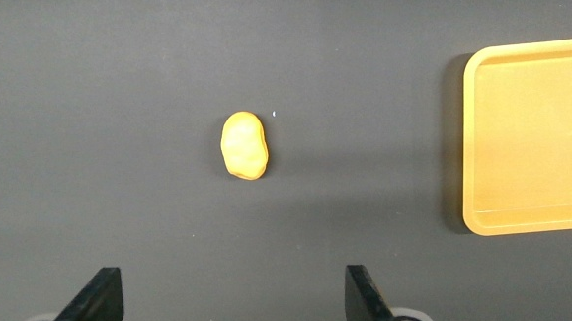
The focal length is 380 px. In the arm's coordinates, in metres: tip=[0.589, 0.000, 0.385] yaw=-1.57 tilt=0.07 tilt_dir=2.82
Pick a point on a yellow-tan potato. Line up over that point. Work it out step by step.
Yellow-tan potato: pixel (244, 145)
Where the gripper would land: (257, 152)
Offset right in the image ≈ -0.016 m
Offset up in the image ≈ 0.010 m
Image right, in the arm's axes = (cos(yaw), sin(yaw)) = (cos(-1.57), sin(-1.57)) = (0.001, -1.000)
Image up, in the arm's axes = (-sin(yaw), cos(yaw)) = (1.000, 0.001)
Move = offset right * image right + offset up * image up = -0.016 * (0.001, -1.000) + 0.010 * (1.000, 0.001) = (0.010, 0.016) m
Target = tip + move = (0.589, 0.000) + (0.010, 0.016) = (0.599, 0.016) m
Length of the move = sqrt(0.010^2 + 0.016^2) = 0.019 m
Lined up already (within 0.02 m)? 0.019 < 0.02, so yes
